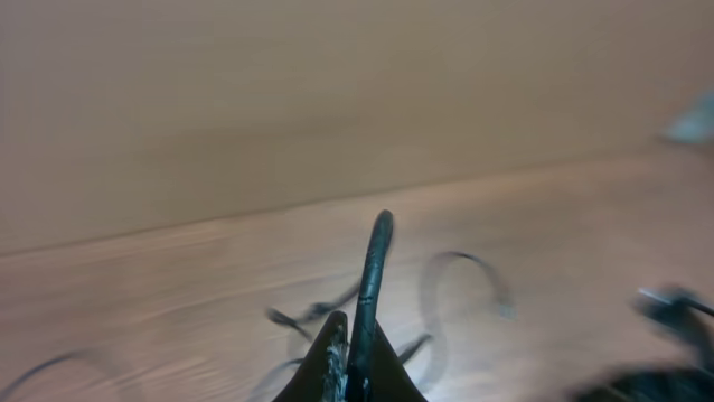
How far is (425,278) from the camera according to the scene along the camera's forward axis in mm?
657

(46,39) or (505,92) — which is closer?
(46,39)

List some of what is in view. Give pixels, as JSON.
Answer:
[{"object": "thin black cable", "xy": [375, 269]}]

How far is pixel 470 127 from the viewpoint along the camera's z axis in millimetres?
676

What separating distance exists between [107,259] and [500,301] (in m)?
0.709

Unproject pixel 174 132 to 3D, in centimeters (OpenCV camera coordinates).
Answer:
(-27.3, -10.2, 54.1)

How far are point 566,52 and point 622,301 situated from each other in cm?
44.7

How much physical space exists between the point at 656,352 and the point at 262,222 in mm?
722

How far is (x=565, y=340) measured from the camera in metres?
0.598

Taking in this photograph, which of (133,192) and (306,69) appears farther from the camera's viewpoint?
(133,192)

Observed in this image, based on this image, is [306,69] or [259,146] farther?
[259,146]

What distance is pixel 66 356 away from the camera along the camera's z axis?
55.6cm

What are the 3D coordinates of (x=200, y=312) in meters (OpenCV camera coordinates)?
(-0.260, 0.187, 0.604)

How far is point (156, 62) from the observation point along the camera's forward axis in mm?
454

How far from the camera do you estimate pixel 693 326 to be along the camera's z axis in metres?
0.328

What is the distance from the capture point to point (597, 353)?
0.588m

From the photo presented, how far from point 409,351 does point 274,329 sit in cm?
22.0

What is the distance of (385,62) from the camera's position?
528mm
